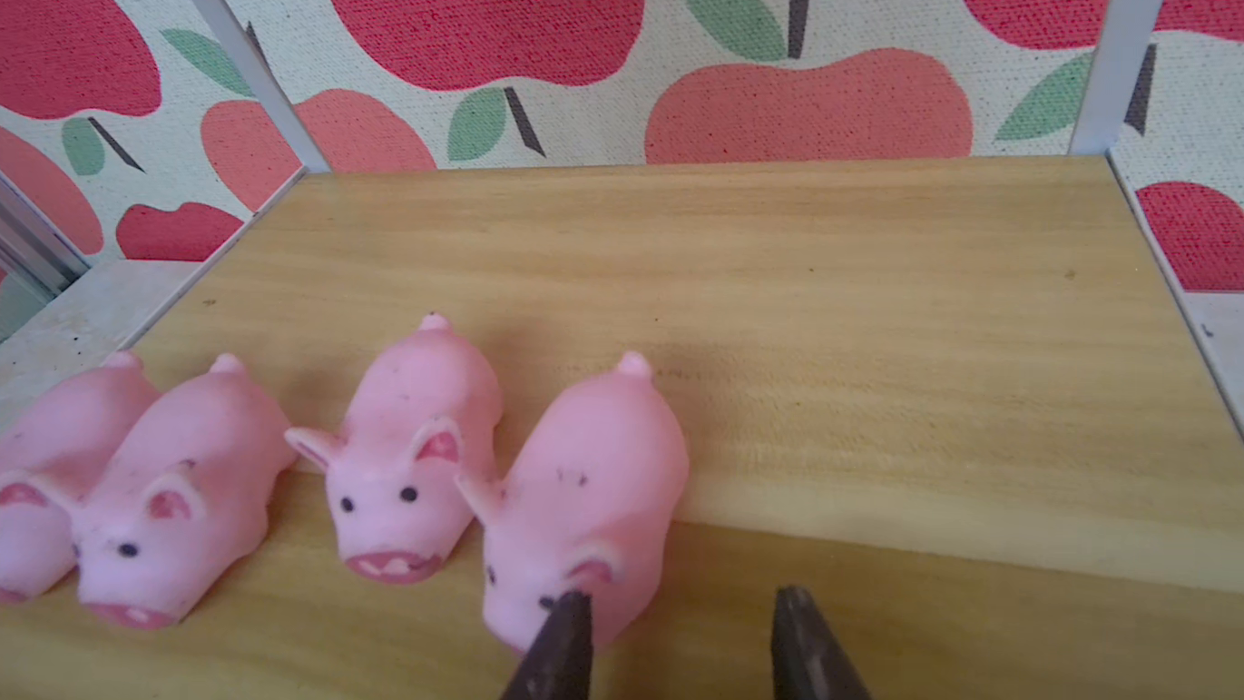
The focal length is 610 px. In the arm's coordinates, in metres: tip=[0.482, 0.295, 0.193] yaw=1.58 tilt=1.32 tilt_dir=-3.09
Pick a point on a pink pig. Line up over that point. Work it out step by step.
Pink pig: pixel (576, 517)
Where the gripper would land: (688, 659)
Offset right in the image ≈ -0.014 m
Offset up in the image ≈ 0.012 m
Image right, in the arm's axes = (cos(yaw), sin(yaw)) = (cos(1.58), sin(1.58)) = (-0.009, 1.000)
Image up, in the arm's axes = (-sin(yaw), cos(yaw)) = (-1.000, -0.009)
Move = offset right · image right + offset up · image up = -0.014 · (-0.009, 1.000) + 0.012 · (-1.000, -0.009) = (-0.012, -0.014) m
Target = tip + move = (0.482, 0.295) + (-0.012, -0.014) = (0.470, 0.281) m
Length of the move = √((-0.012)² + (-0.014)²) = 0.018 m
Lined up to begin with (within 0.02 m)? 0.018 < 0.02, so yes
